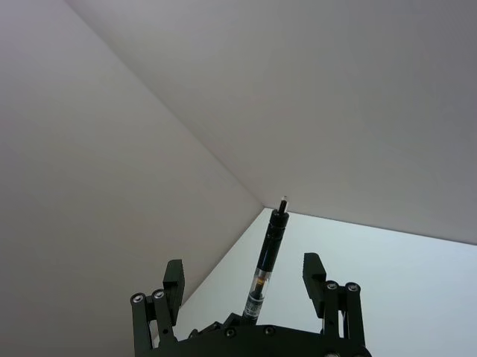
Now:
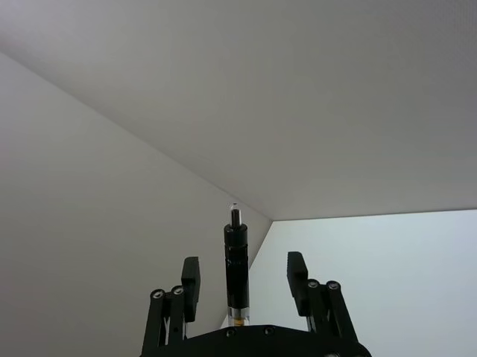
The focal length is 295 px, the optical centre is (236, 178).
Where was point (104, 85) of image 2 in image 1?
[146, 43]
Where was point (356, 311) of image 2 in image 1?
hidden
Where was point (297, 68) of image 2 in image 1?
[339, 87]
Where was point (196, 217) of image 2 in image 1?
[196, 186]
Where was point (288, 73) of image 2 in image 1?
[330, 88]
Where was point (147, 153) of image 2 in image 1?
[165, 116]
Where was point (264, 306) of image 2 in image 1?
[242, 280]
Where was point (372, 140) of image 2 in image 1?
[382, 162]
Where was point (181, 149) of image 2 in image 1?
[200, 120]
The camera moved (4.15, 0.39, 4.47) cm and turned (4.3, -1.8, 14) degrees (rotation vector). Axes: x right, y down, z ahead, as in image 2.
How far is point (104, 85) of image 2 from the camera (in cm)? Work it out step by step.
Same point in image 1: (146, 43)
Lens distortion: small
With the camera's turn undone = (146, 43) rotated by (-4.3, 1.8, -14) degrees = (132, 93)
Disparity in x = 132 − 104 = 28 px
Pixels from centre = 132 − 236 = -104 px
Depth = (focal length × move right − pixels from centre × move ahead) / disparity = (295 × 4.15 − (-104) × 4.47) / 28 = (1224.25 − (-464.88)) / 28 = 1689.13 / 28 = 60.3 cm
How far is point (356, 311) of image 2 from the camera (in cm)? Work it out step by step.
Same point in image 1: hidden, so can't triangulate
Depth by eye ≈ 44.3 cm
